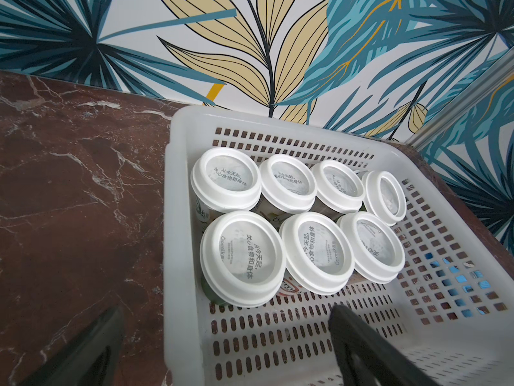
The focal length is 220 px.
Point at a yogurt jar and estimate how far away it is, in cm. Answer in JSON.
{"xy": [242, 247], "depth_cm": 18.1}
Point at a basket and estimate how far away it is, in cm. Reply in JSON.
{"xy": [454, 314], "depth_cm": 25.3}
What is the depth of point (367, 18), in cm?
39.7
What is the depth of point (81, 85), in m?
0.34
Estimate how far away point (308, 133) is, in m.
0.27
